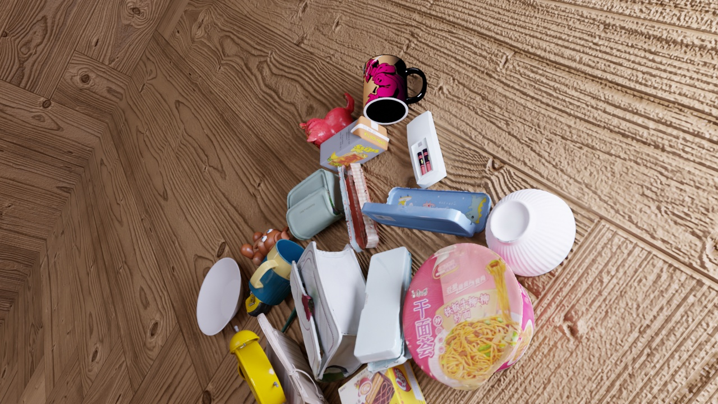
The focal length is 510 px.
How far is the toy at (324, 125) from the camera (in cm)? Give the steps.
Edge pixels: (306, 137), (354, 104)
Real span: about 11.7 cm
Span in pixels = sqrt((354 - 306)^2 + (137 - 104)^2) = 58 px
Depth = focal length * real span / span in pixels = 510 * 11.7 / 58 = 102.9 cm
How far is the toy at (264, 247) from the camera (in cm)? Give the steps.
Edge pixels: (249, 259), (287, 226)
Real span: about 10.3 cm
Span in pixels = sqrt((287 - 249)^2 + (259 - 226)^2) = 50 px
Depth = focal length * real span / span in pixels = 510 * 10.3 / 50 = 105.1 cm
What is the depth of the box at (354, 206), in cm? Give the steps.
Edge pixels: (343, 165), (362, 251)
Real span: about 16.0 cm
Span in pixels = sqrt((362 - 343)^2 + (251 - 165)^2) = 88 px
Depth = focal length * real span / span in pixels = 510 * 16.0 / 88 = 92.7 cm
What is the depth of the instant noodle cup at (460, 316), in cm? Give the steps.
Edge pixels: (468, 242), (468, 390)
Real span: about 19.4 cm
Span in pixels = 390 - 242 = 148 px
Depth = focal length * real span / span in pixels = 510 * 19.4 / 148 = 66.9 cm
